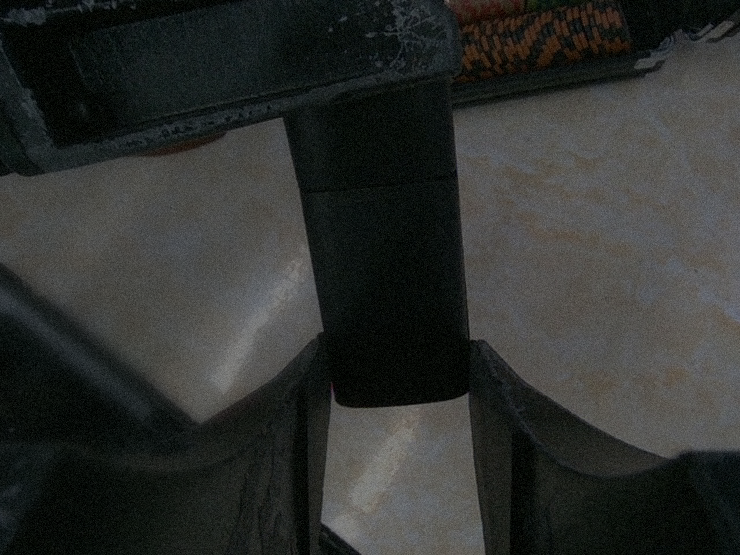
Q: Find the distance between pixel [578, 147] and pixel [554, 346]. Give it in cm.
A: around 14.2cm
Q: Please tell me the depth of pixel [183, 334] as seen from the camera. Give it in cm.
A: around 37.5cm
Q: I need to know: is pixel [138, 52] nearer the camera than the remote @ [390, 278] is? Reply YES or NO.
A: YES
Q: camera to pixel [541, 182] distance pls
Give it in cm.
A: around 34.3cm
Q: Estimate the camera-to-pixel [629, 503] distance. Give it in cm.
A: around 4.3cm
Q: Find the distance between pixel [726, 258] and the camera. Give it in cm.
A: around 30.9cm
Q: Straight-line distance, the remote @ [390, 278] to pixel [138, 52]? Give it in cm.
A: around 7.2cm
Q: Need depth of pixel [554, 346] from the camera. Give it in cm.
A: around 32.1cm
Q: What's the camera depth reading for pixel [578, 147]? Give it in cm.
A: around 34.3cm
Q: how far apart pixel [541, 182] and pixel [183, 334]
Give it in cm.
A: around 27.9cm
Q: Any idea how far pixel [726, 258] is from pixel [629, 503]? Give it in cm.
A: around 34.2cm
